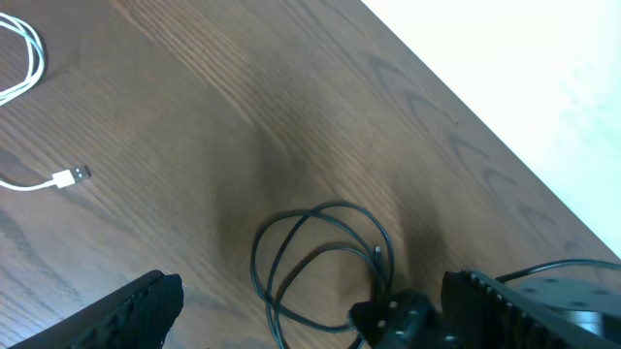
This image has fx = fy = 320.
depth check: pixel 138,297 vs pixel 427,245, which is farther Pixel 427,245.
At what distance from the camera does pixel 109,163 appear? ~32.2 cm.
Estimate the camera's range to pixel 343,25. ~52.8 cm.
